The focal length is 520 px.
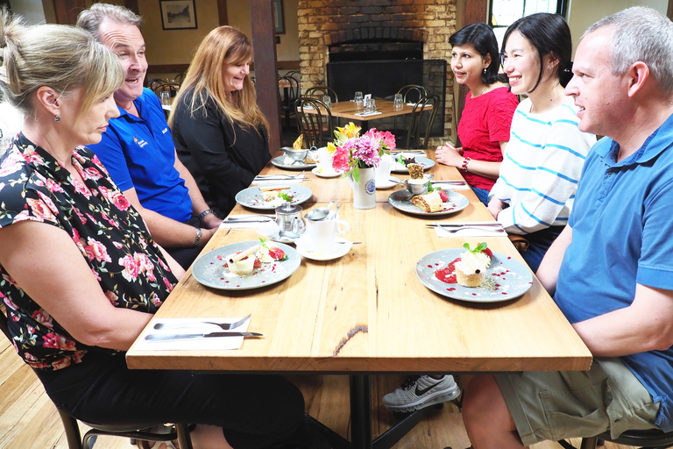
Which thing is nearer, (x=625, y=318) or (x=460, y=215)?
(x=625, y=318)

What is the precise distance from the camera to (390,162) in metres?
2.08

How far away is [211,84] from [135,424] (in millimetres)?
1668

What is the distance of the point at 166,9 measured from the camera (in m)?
8.94

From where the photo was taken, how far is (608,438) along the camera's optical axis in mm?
1236

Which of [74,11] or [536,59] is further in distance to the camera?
[74,11]

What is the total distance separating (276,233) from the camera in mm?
1566

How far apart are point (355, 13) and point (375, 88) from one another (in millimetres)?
1018

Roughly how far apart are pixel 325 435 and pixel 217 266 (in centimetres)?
78

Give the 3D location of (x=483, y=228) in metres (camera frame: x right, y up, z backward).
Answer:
(0.46, -0.01, -1.61)

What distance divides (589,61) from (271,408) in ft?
3.66

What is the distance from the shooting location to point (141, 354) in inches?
39.9

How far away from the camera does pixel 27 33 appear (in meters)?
1.13

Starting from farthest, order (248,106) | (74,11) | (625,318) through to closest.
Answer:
(74,11), (248,106), (625,318)

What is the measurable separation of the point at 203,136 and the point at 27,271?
148 centimetres

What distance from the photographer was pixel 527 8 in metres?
7.15

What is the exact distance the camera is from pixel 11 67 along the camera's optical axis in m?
1.11

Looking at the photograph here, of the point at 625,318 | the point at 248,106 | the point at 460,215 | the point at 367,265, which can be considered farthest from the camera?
the point at 248,106

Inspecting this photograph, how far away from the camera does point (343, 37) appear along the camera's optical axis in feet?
23.2

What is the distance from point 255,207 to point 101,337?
2.64ft

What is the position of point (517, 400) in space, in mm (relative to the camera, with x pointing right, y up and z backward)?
(425, -413, -1215)

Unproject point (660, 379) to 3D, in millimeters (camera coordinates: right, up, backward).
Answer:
(732, -350, -1170)
